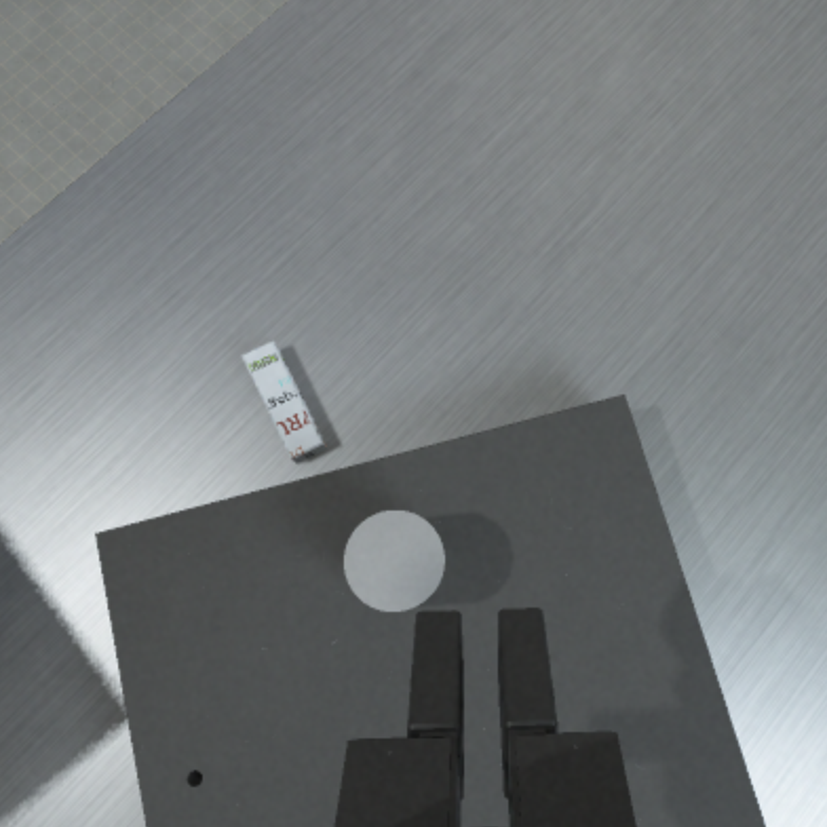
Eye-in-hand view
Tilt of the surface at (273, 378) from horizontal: 1°
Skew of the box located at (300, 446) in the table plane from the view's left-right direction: 63°
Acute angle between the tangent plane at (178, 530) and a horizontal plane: 0°
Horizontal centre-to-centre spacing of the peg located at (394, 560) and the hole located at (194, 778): 10.0 cm
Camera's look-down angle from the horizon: 76°
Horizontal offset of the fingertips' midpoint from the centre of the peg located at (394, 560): 3.0 cm
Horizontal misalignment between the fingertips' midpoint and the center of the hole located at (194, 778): 10.6 cm
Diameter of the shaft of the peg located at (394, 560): 3.2 cm
